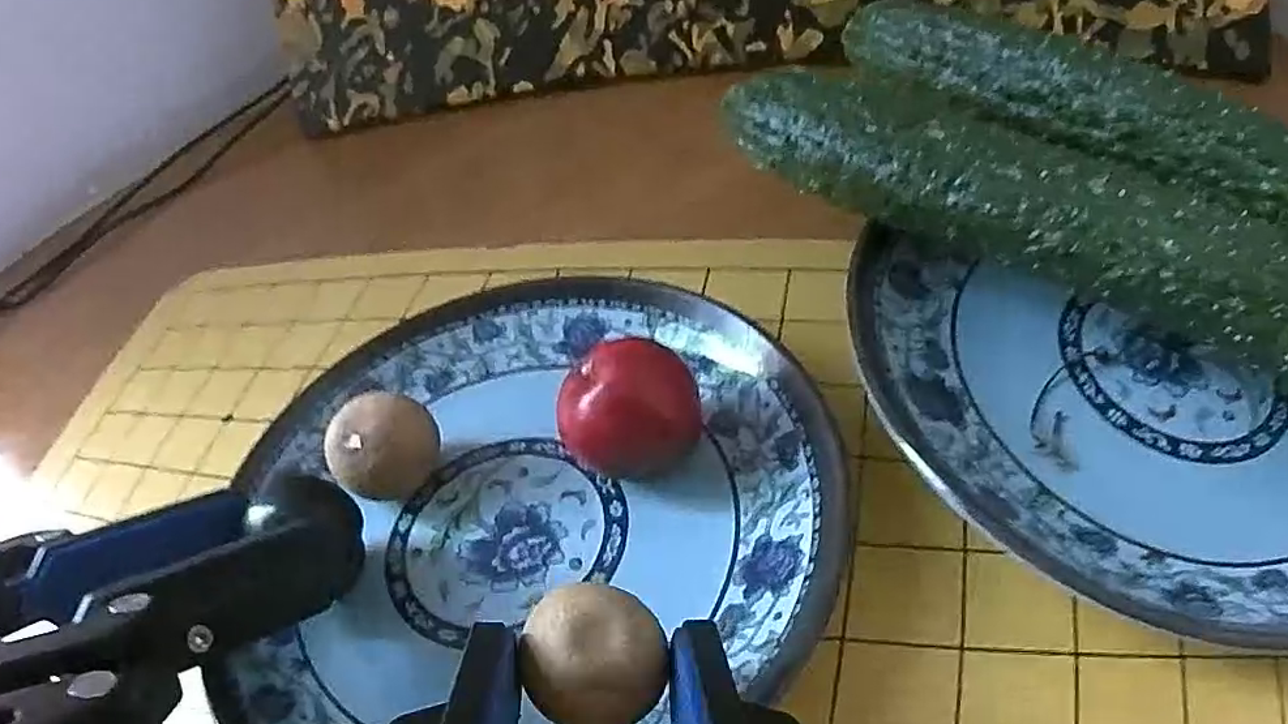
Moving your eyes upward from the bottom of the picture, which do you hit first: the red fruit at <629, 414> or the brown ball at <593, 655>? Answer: the brown ball
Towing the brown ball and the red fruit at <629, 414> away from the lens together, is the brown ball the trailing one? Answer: yes
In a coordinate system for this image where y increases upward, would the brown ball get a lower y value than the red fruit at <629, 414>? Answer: yes
